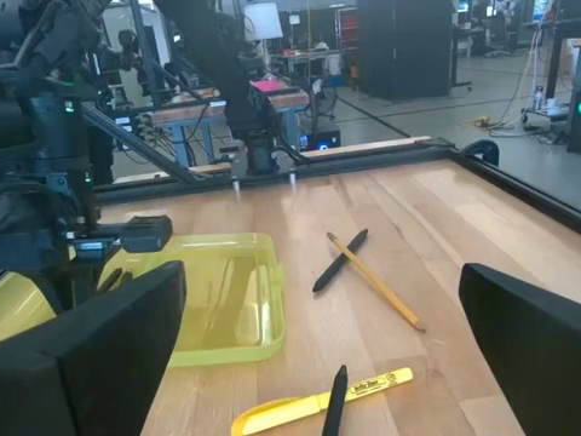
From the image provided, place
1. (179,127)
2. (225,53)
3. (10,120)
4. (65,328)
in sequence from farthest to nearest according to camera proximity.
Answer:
(179,127), (225,53), (10,120), (65,328)

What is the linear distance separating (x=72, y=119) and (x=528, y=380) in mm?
340

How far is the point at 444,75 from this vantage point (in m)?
4.352

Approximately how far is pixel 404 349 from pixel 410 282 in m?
0.100

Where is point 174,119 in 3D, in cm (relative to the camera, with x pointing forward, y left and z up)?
(204.4, 60.4, 51.6)

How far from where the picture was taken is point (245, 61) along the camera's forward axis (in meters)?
0.620

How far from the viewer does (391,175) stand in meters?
0.729

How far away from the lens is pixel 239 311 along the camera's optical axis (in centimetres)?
39.7

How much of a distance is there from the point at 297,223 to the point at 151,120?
5.707 ft

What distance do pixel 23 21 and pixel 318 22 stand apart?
174.49 inches

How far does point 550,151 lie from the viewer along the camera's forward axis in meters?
3.434

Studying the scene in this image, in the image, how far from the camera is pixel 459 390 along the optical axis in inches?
11.03

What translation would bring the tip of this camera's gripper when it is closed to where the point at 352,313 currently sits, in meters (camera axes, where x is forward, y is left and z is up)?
(0.266, -0.049, -0.073)

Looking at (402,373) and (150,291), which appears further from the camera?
(402,373)

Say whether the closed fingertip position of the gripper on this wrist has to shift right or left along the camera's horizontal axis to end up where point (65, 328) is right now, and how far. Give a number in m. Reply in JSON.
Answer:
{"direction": "left", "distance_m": 0.048}

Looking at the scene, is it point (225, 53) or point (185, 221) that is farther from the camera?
point (185, 221)

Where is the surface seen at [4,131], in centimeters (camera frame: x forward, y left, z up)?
(26.9, 19.9, 6.0)

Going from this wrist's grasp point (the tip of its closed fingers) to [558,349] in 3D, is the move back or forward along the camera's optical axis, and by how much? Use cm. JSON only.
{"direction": "back", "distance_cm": 3.6}

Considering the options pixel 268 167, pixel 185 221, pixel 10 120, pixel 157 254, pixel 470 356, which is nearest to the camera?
pixel 10 120

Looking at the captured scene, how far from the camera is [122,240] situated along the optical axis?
323mm

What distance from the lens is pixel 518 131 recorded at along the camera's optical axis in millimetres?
3864

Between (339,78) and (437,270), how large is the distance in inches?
175.83

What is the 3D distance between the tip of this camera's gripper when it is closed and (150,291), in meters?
0.048

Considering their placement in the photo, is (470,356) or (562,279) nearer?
(470,356)

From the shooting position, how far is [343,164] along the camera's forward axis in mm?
775

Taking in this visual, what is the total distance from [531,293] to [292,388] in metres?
0.251

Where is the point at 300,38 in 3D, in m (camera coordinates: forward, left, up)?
(4.172, -0.110, 1.920)
